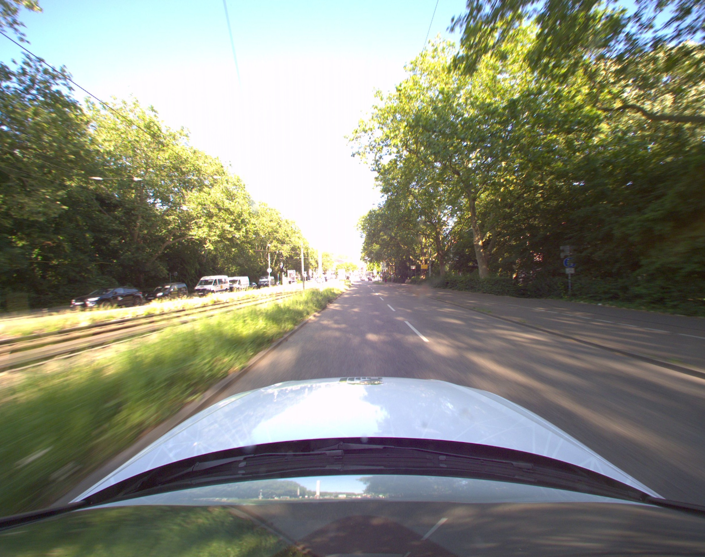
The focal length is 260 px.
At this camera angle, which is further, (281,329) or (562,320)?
(562,320)

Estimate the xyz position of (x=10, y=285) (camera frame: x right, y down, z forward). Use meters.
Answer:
(-24.10, 0.60, 18.33)

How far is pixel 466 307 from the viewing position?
1304 cm

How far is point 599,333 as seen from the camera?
6.54m

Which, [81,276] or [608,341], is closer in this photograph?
[608,341]

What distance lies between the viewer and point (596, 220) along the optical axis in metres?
12.6

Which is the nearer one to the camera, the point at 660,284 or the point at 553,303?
the point at 660,284

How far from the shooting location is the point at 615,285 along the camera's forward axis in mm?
11861

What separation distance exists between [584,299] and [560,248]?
370 cm

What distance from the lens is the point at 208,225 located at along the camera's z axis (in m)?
28.6

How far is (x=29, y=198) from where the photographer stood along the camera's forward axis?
46.4ft

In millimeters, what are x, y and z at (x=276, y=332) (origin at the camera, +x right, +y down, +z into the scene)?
(-1963, 1336, 6418)

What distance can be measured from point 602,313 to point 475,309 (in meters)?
4.27

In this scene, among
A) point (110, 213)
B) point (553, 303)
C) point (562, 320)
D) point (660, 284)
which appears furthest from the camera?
point (110, 213)

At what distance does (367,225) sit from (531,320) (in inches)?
1010

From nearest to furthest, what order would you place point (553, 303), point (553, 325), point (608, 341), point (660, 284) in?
point (608, 341), point (553, 325), point (660, 284), point (553, 303)

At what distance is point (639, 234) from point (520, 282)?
46.5 feet

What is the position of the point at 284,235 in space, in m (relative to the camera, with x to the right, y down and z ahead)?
(-17.67, -9.85, 64.02)

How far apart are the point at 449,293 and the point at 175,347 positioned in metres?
21.0

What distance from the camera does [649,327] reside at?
22.5 feet

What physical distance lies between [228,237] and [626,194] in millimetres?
33072

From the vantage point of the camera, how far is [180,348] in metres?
3.88

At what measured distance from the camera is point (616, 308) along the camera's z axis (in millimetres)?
10087
